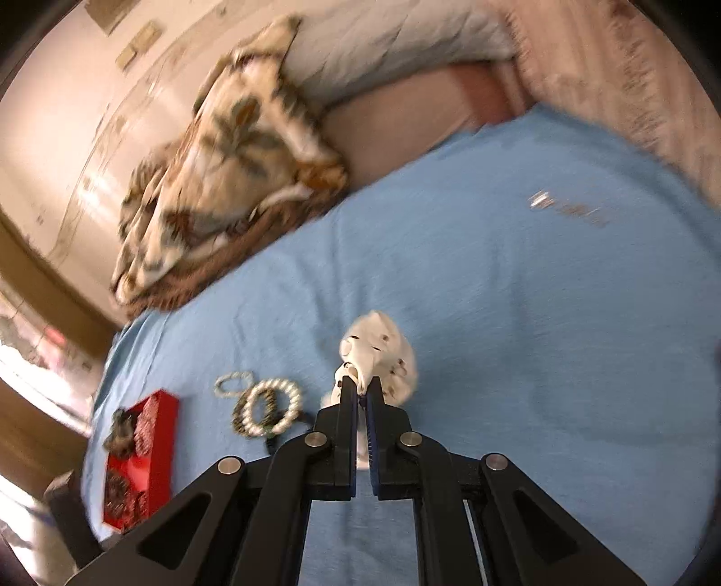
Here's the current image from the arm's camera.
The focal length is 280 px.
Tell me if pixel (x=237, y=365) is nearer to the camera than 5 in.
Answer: no
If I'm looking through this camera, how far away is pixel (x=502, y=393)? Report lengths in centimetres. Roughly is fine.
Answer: ~16 cm
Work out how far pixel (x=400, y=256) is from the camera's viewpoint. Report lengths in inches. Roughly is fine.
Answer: ~11 in
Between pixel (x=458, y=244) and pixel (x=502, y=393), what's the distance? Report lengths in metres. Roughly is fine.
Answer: ~0.15 m
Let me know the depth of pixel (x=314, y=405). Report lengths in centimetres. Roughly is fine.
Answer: ~23 cm
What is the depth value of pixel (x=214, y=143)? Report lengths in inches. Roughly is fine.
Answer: ~14 in
